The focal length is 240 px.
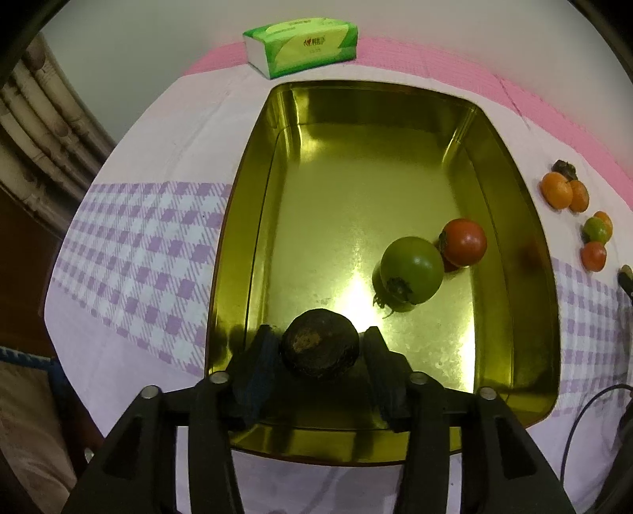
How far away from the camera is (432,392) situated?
0.066 metres

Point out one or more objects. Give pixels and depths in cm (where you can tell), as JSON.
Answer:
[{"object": "tissue pack", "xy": [300, 45]}, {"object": "green tomato", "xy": [414, 269], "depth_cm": 11.2}, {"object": "dark fruit", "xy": [320, 343], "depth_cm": 10.8}, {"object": "red tomato", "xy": [464, 242], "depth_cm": 12.3}, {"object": "tin", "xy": [253, 221], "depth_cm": 14.2}]

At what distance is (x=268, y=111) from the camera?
0.479 feet

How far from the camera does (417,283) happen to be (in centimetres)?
11.2

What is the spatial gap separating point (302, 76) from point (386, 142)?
165 mm

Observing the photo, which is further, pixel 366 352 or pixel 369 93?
pixel 369 93

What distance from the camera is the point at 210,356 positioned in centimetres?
8.9

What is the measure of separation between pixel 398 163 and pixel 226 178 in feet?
0.451

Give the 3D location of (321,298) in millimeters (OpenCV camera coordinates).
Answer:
(2, 18, 142)

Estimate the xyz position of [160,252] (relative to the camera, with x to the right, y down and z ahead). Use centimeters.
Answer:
(-12.2, -1.2, 16.0)

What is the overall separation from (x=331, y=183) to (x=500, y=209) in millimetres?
129

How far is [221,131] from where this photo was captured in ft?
0.660

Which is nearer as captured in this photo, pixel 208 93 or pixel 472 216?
pixel 472 216

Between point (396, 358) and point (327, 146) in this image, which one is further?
point (327, 146)

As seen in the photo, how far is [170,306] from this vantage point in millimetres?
145

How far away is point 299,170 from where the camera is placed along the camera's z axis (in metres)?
0.173

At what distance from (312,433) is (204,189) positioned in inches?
7.43

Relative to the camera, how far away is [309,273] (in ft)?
0.482
